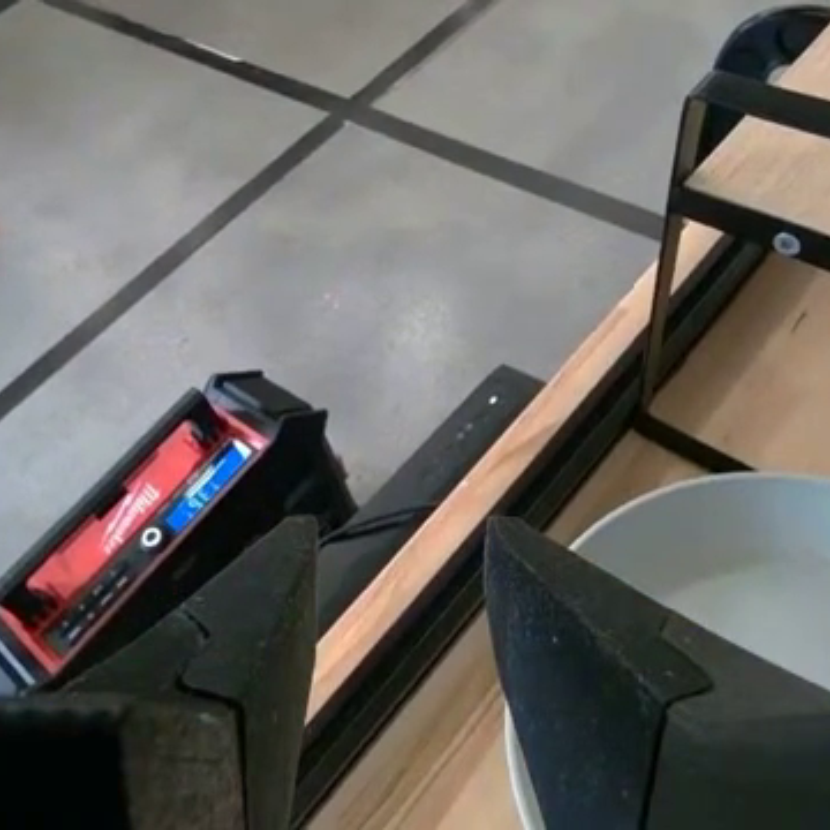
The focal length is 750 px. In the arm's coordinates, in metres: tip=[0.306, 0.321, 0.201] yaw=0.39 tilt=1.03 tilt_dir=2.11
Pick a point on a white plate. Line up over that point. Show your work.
White plate: pixel (828, 575)
Spot straight below the gripper: (509, 814)
Gap right in the image: about 0.132 m
Gap up in the image: about 0.077 m
Image right, in the arm's axes = (cos(yaw), sin(yaw)) = (cos(0.39), sin(0.39)) = (0.925, 0.380)
Image up, in the arm's axes = (-sin(yaw), cos(yaw)) = (-0.380, 0.925)
Move = gap right * image right + gap up * image up = 0.132 * (0.925, 0.380) + 0.077 * (-0.380, 0.925) = (0.093, 0.121) m
Goal = tip + move = (0.306, 0.321) + (0.093, 0.121) = (0.399, 0.442) m
Distance to move = sqrt(0.093^2 + 0.121^2) = 0.153 m
Lined up before moving (within 0.02 m)? 0.153 >= 0.02, so no
